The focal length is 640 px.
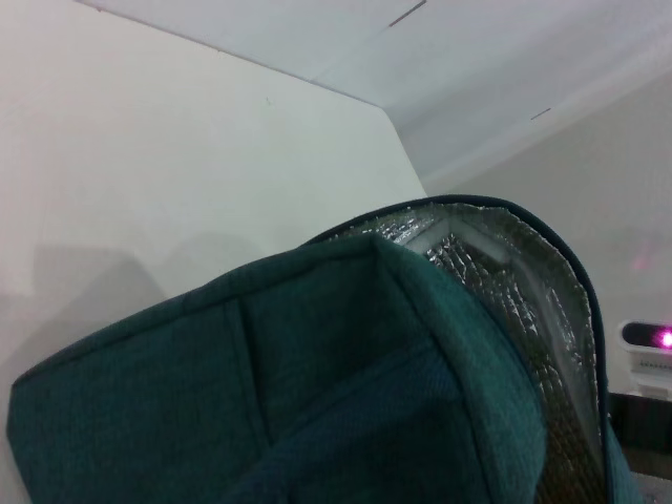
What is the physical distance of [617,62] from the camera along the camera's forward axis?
43.10 inches

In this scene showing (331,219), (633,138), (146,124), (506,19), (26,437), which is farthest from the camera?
(633,138)

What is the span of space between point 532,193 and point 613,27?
0.63 m

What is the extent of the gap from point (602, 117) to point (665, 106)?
0.12m

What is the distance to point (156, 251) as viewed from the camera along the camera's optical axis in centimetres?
38.5

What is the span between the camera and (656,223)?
1.42 m

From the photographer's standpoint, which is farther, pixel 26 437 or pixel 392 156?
pixel 392 156

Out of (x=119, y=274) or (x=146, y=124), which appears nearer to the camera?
(x=119, y=274)

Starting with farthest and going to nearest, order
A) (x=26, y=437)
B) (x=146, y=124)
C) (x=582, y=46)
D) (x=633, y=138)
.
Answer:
(x=633, y=138)
(x=582, y=46)
(x=146, y=124)
(x=26, y=437)

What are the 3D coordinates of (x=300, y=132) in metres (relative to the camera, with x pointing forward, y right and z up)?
(0.619, -0.027, 0.119)

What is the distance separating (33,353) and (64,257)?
0.06 meters

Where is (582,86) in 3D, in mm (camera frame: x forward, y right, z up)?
(1158, 453, 303)

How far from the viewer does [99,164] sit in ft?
1.23

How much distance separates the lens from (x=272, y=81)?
613 millimetres

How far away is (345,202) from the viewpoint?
64.1 cm

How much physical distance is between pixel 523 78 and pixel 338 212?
50.4cm

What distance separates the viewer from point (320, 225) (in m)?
0.58

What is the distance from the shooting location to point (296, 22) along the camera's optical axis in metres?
0.55

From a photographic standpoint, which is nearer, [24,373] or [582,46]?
[24,373]

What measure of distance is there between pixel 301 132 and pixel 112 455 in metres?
0.44

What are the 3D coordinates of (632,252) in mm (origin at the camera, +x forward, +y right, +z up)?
(1448, 680, 6)

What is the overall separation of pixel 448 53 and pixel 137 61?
428 millimetres

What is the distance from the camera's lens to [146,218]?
38.9 cm
